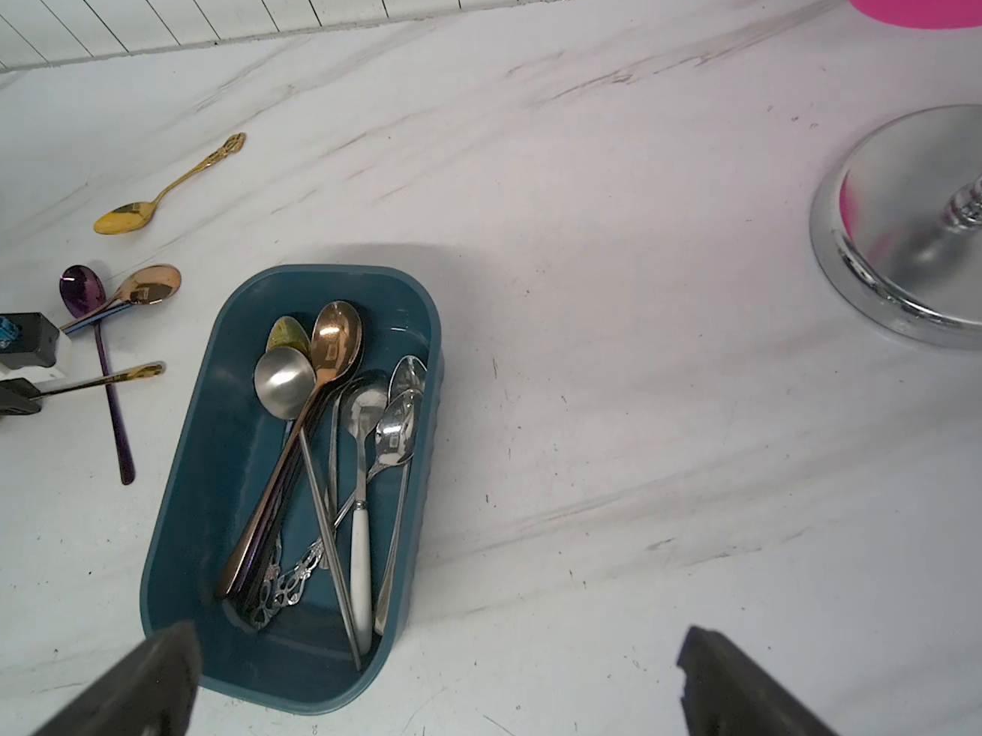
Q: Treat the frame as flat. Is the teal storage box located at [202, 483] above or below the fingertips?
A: Above.
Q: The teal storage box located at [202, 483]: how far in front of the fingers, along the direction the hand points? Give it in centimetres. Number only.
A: 21.1
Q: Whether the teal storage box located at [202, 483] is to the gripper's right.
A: No.
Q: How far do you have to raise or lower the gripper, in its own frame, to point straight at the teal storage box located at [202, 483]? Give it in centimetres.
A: down by 12.9
